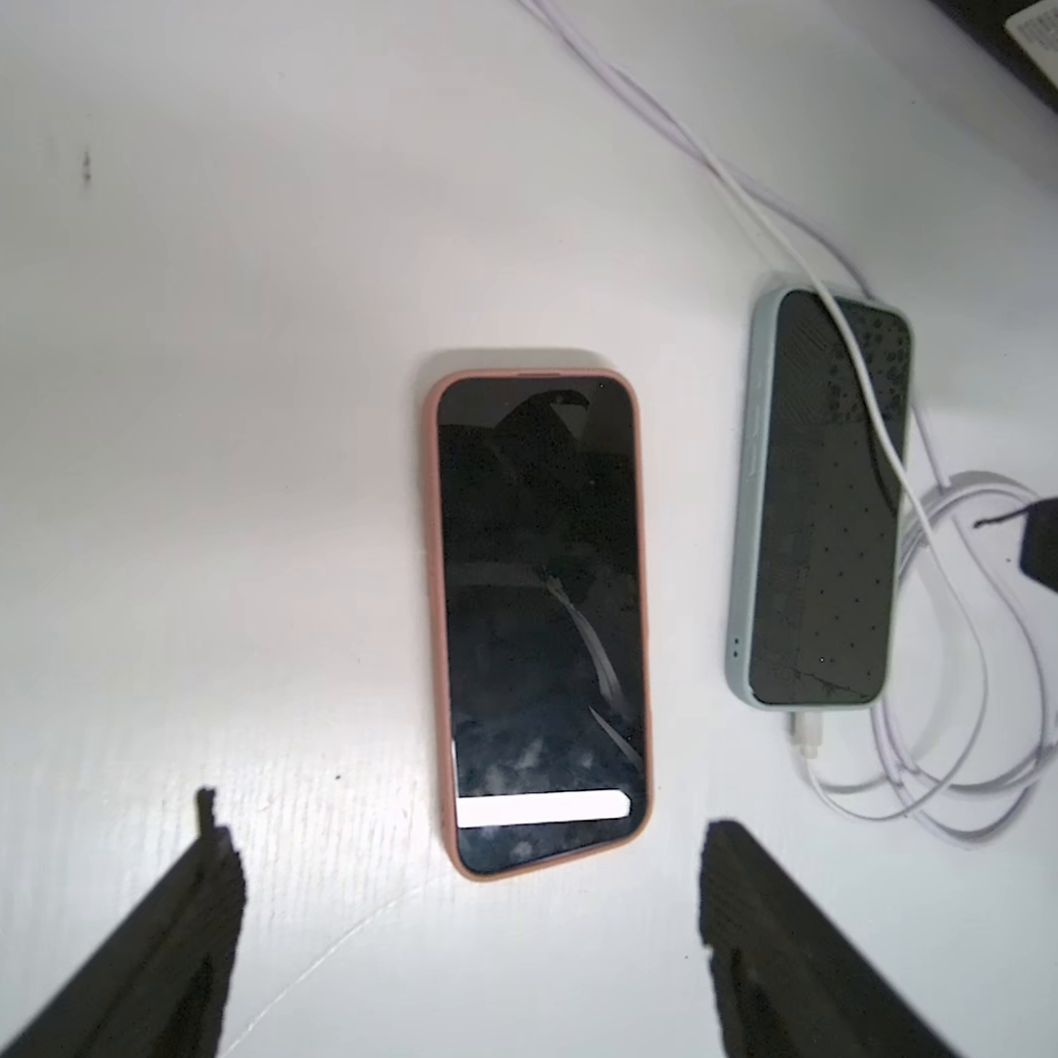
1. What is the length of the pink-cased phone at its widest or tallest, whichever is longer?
approximately 5.9 inches
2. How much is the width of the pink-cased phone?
approximately 2.9 inches
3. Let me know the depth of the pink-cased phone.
approximately 8.5 inches
